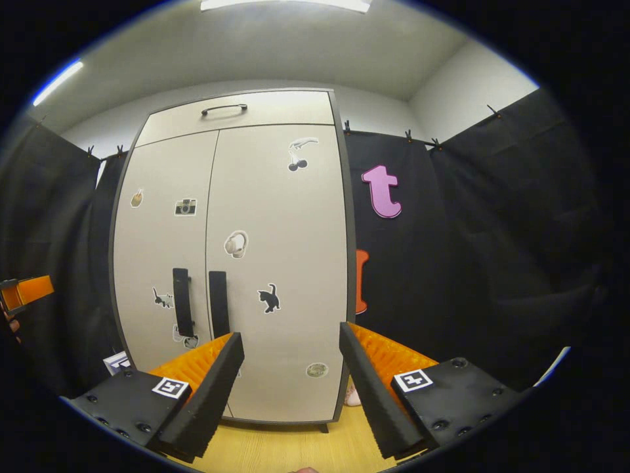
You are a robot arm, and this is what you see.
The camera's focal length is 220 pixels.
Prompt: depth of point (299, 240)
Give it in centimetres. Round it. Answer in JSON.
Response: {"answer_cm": 37}

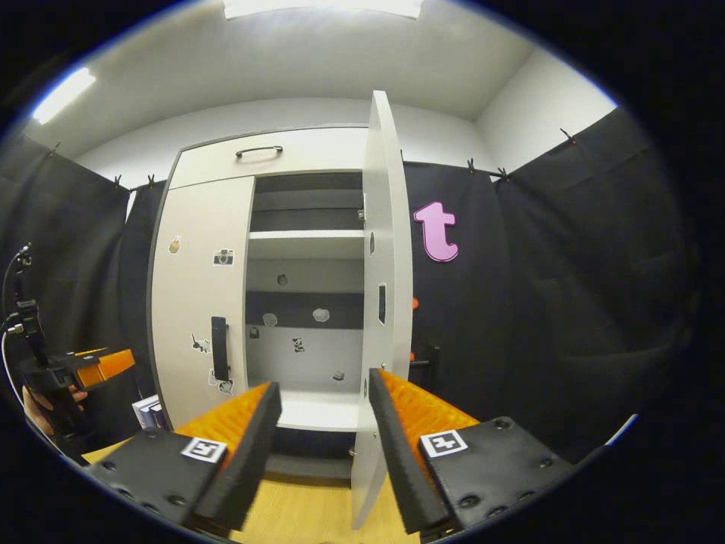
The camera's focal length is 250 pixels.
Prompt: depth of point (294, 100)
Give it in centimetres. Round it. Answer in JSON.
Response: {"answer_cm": 156}

